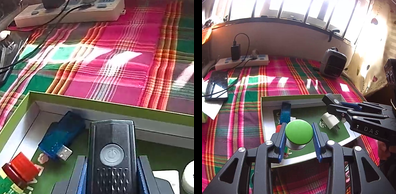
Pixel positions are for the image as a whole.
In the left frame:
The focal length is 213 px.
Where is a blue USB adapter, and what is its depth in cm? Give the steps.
Pixel: (61, 134)
Endpoints: (48, 156), (76, 112)
Size in the image = √((76 - 48)² + (156 - 112)²) = 52 px
Physical size ≈ 5.5 cm
Distance = focal length × physical size / size in the image = 213 × 5.5 / 52 = 22.5 cm
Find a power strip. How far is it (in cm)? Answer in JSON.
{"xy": [73, 10], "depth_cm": 39.7}
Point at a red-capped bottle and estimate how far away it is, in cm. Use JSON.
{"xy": [12, 183], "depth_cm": 17.1}
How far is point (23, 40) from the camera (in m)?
0.384
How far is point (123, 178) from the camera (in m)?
0.104
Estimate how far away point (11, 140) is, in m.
0.217
